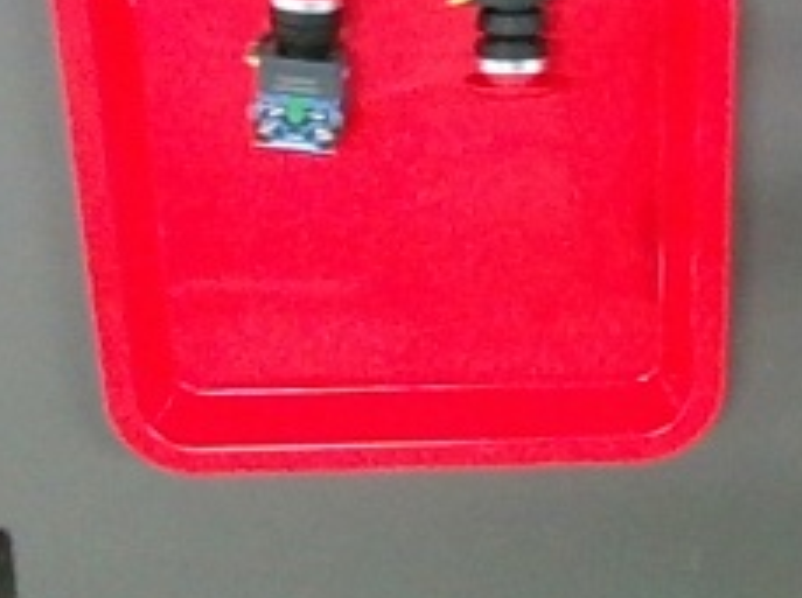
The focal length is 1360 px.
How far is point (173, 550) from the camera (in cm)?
62.9
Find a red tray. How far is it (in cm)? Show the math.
Location: (488, 281)
Edges: (64, 75), (733, 58)
Span in the image = sqrt((733 - 64)^2 + (75 - 58)^2) = 669 px
True span: about 26.6 cm
Depth = focal length * true span / span in the image = 1360 * 26.6 / 669 = 54.1 cm
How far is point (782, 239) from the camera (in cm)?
58.6
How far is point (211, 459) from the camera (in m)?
0.59
